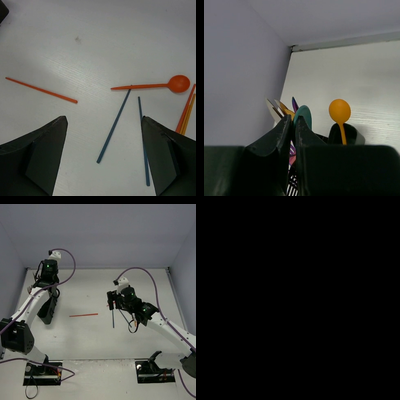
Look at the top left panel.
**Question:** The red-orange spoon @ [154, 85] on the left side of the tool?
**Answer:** No

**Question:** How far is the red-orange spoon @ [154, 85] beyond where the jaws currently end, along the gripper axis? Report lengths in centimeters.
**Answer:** That'd be 17.7 centimeters.

